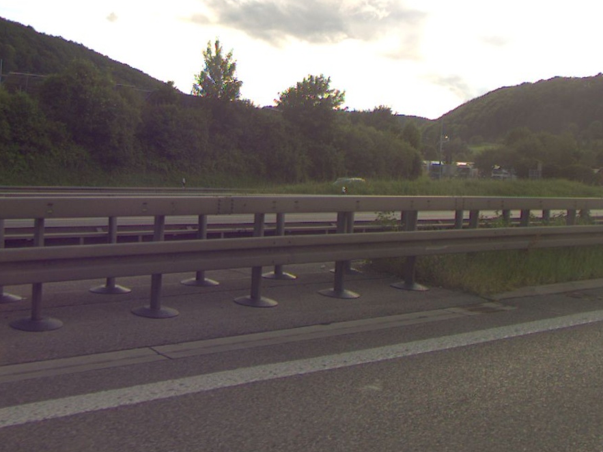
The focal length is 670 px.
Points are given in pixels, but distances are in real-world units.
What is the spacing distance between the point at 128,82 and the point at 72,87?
4368 millimetres

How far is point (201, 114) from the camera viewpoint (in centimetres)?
5002

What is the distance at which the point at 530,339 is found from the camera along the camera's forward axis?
694cm

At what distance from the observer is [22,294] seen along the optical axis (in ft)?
22.8

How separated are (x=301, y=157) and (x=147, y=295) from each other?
49.4 metres

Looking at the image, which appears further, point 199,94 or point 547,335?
point 199,94

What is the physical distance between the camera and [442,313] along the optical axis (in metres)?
7.88

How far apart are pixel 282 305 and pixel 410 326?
1358 mm

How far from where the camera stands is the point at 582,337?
23.5 feet

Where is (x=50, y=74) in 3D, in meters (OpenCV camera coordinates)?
(-17.24, -9.99, 43.71)

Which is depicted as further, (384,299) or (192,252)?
(384,299)

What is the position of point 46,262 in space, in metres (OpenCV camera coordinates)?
(-2.23, 0.32, 5.67)

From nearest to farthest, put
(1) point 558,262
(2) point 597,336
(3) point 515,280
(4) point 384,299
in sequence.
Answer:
(2) point 597,336 → (4) point 384,299 → (3) point 515,280 → (1) point 558,262

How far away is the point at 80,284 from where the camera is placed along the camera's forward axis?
7746 mm

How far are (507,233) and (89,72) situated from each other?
39.3 meters

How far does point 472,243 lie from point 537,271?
1.35 m

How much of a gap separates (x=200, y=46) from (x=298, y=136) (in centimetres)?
1098

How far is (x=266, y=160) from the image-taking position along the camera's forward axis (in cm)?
5526

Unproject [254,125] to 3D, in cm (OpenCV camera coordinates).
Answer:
(-388, -795, 5514)

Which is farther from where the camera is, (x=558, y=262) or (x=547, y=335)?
(x=558, y=262)

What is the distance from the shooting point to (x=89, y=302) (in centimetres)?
692

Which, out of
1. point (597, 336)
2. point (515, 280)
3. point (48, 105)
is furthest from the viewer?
point (48, 105)

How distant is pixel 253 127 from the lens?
179ft
